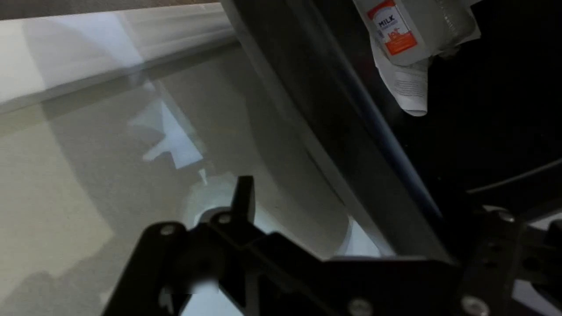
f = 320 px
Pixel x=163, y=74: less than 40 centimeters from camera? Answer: yes
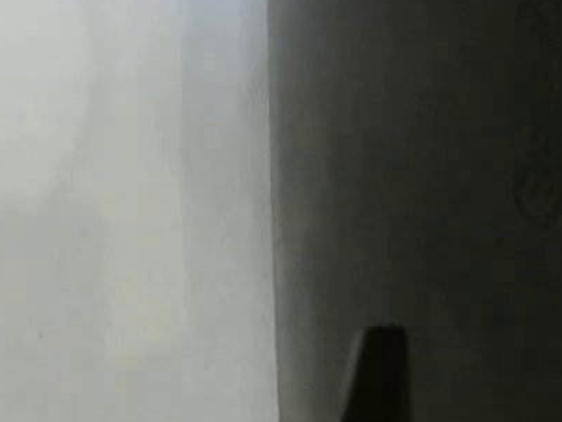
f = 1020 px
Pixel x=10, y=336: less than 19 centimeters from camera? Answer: no
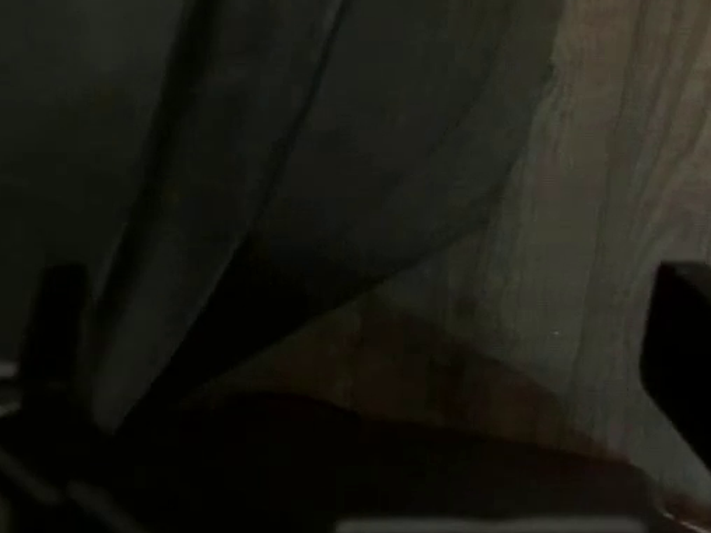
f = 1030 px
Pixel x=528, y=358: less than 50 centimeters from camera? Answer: no
